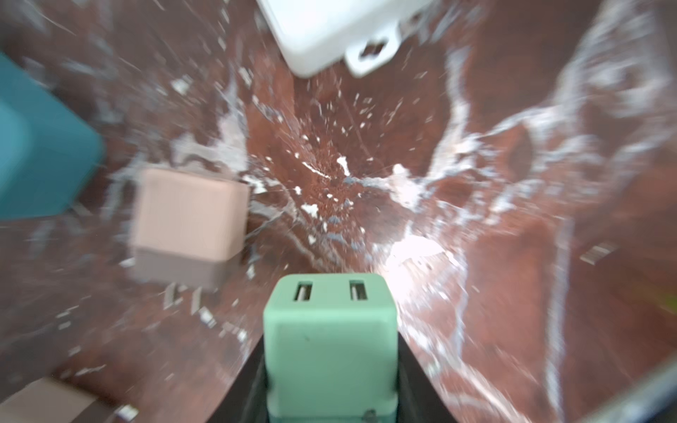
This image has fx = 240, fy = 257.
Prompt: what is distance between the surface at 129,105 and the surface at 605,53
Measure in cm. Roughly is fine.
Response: 25cm

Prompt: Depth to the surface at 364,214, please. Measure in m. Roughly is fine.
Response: 0.13m

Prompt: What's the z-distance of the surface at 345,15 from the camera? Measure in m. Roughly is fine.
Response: 0.09m

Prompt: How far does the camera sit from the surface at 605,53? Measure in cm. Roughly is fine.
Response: 12cm

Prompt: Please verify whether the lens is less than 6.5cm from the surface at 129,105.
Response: No

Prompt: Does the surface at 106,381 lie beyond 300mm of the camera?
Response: No

